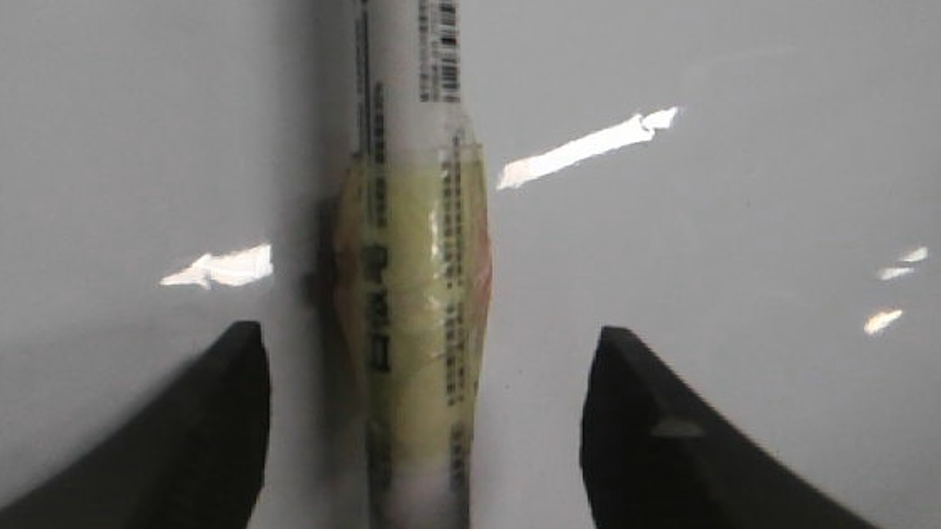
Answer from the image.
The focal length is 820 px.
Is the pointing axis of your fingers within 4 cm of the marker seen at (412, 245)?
Yes
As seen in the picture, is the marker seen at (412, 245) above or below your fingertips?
Above
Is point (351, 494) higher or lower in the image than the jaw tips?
Lower
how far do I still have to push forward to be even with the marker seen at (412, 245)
Approximately 0.4 in
